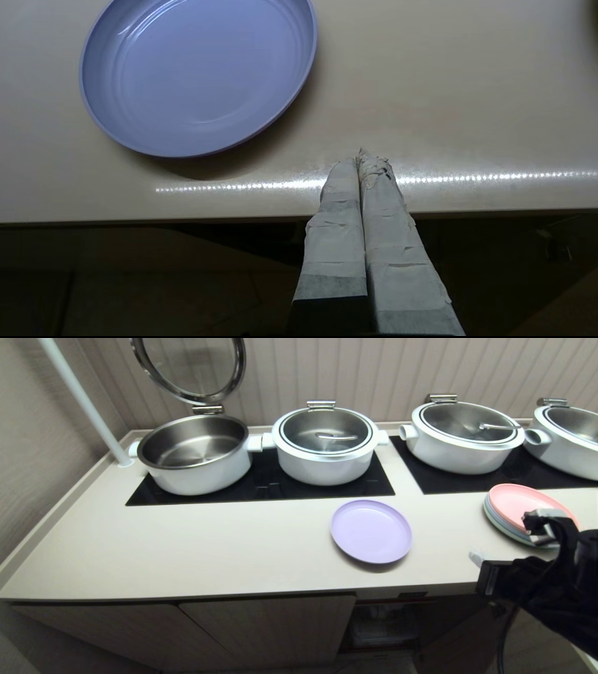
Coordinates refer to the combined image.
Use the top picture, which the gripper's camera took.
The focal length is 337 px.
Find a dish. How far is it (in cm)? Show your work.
Location: (196, 75)
Edge pixels: (78, 77), (307, 77)
Size in the image = 307 − 78 = 229 px
Real size ≈ 18.4 cm
Distance from the camera = focal length × real size / size in the image = 337 × 18.4 / 229 = 27.1 cm
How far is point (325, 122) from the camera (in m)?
0.264
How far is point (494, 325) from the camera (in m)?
0.566
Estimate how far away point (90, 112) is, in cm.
25.5
